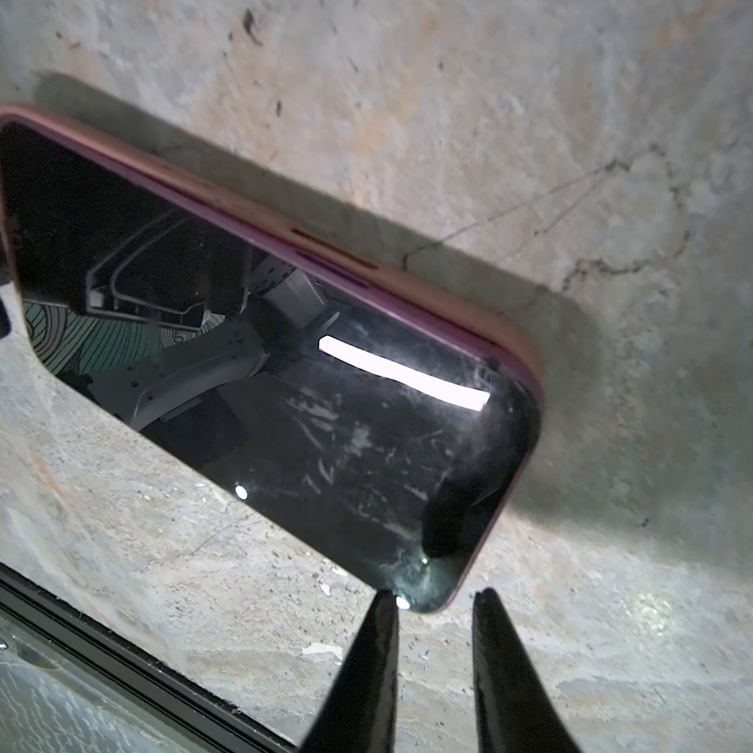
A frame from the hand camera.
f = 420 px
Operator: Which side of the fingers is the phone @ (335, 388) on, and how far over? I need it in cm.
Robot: left by 2.0 cm
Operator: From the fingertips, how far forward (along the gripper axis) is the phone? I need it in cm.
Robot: 2.0 cm
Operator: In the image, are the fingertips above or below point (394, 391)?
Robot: below
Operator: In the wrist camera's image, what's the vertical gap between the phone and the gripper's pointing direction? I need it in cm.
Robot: up by 4.3 cm
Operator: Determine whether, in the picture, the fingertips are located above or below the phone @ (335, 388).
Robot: below
